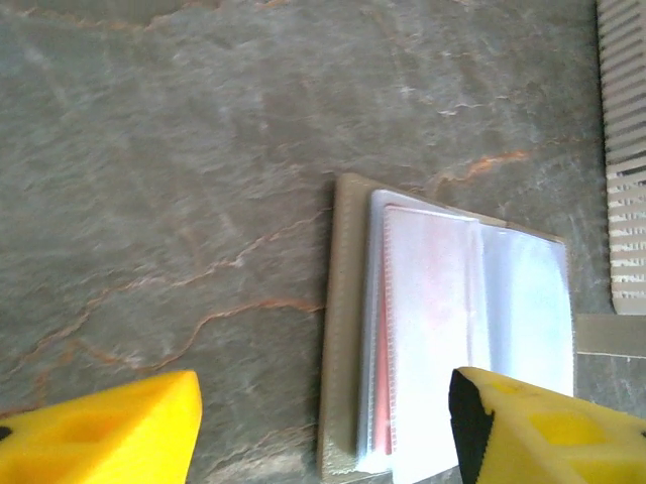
Check whether the distance from the camera to the spot at pixel (145, 416) is below 45 millimeters.
[a] No
[b] Yes
=> a
What's the distance to the spot at pixel (154, 69) from the camera position?
[a] 67 millimeters
[b] 210 millimeters
[c] 118 millimeters
[d] 372 millimeters
=> c
Give the 3D distance separating the spot at pixel (235, 390) and the spot at pixel (145, 416).
[a] 23 millimeters
[b] 34 millimeters
[c] 77 millimeters
[d] 51 millimeters
=> d
What distance is the spot at pixel (180, 196) from the camera at?
[a] 118 millimeters
[b] 237 millimeters
=> a
Please identify which of the spot at pixel (388, 97) and the spot at pixel (235, 390) is nearest the camera.
[a] the spot at pixel (388, 97)
[b] the spot at pixel (235, 390)
=> b
What's the camera depth reading for the spot at pixel (412, 140)?
[a] 172 millimeters
[b] 107 millimeters
[c] 276 millimeters
=> a
Camera-to-spot at pixel (26, 128) range?
[a] 147 millimeters
[b] 100 millimeters
[c] 216 millimeters
[d] 68 millimeters
=> b
Distance from the spot at pixel (412, 140) to the spot at pixel (26, 128)?
[a] 136 millimeters
[b] 75 millimeters
=> a
